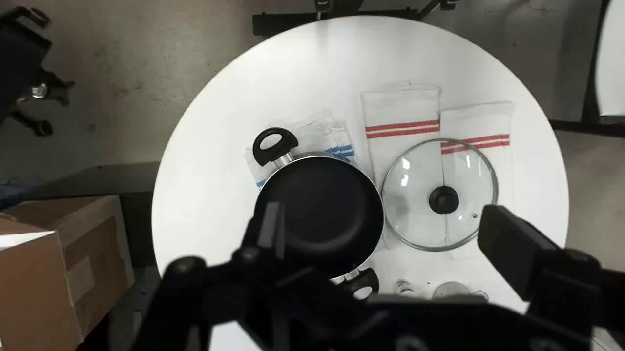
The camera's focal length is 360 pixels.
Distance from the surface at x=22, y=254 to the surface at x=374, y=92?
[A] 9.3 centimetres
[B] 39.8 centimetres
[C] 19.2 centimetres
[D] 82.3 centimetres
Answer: [D] 82.3 centimetres
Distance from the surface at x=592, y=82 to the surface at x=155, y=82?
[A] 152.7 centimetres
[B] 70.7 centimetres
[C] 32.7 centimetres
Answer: [A] 152.7 centimetres
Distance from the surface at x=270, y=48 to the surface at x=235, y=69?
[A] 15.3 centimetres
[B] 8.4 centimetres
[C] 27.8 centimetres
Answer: [B] 8.4 centimetres
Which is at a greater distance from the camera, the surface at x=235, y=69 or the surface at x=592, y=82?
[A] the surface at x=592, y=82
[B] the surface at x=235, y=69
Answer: [A] the surface at x=592, y=82
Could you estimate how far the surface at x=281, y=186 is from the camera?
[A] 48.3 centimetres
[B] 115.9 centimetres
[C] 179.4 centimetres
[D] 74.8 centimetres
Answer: [D] 74.8 centimetres
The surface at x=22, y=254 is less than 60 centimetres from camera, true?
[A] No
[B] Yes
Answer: [A] No
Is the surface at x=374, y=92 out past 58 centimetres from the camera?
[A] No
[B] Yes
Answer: [B] Yes
